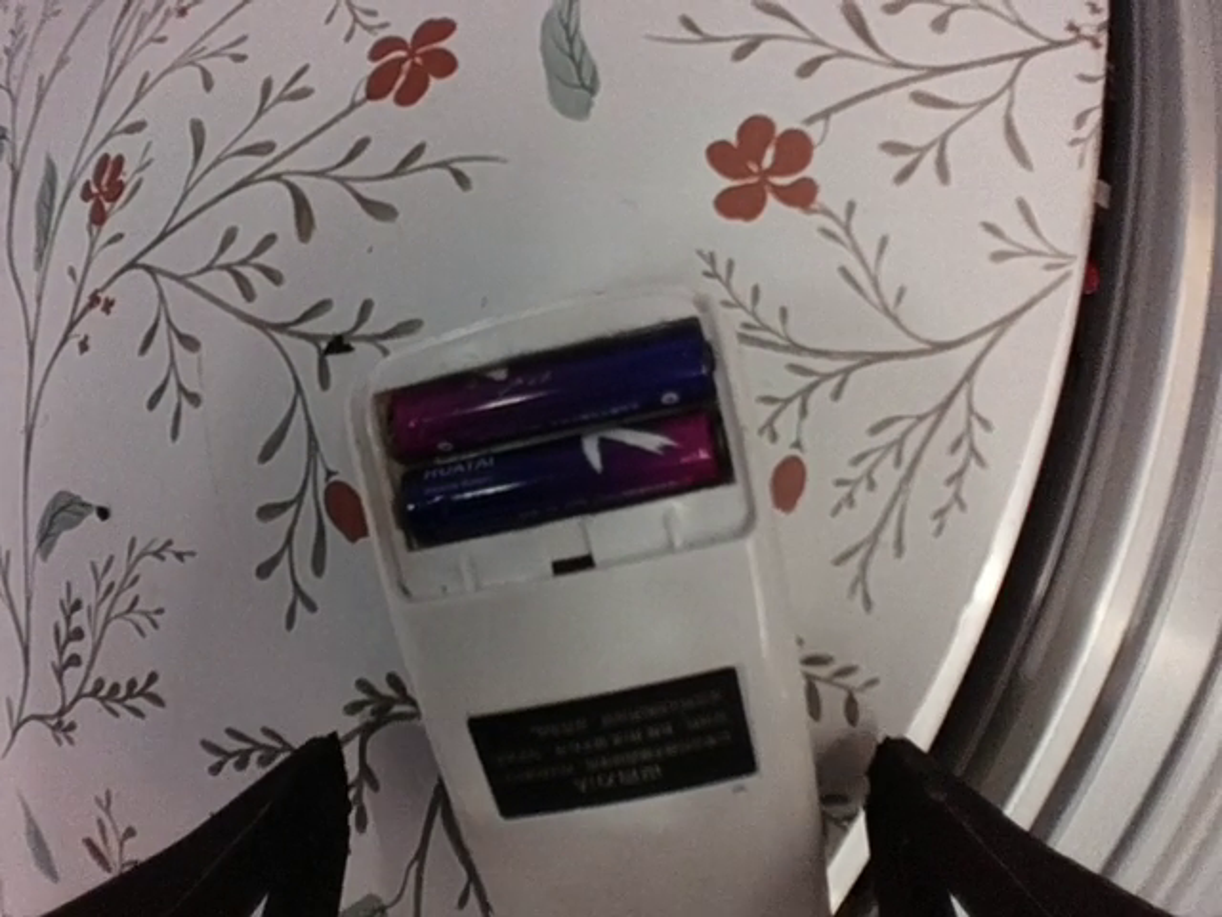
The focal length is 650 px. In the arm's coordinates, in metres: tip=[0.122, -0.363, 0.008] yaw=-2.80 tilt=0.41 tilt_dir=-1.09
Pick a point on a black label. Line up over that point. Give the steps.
Black label: pixel (663, 736)
Spot straight below the gripper: (608, 780)
Error right in the image ≈ 0.008 m
Error up in the image ≈ 0.014 m
Image right, in the arm's axes = (cos(yaw), sin(yaw)) = (cos(-2.80), sin(-2.80)) = (-0.942, -0.335)
Image up, in the arm's axes = (-sin(yaw), cos(yaw)) = (0.335, -0.942)
Move = error right × image right + error up × image up = 0.008 × (-0.942, -0.335) + 0.014 × (0.335, -0.942) = (-0.003, -0.016) m
Goal = tip + move = (0.122, -0.363) + (-0.003, -0.016) = (0.119, -0.379) m
Length of the move = √((-0.003)² + (-0.016)²) = 0.016 m
Lined up already (within 0.02 m)? 0.016 < 0.02, so yes
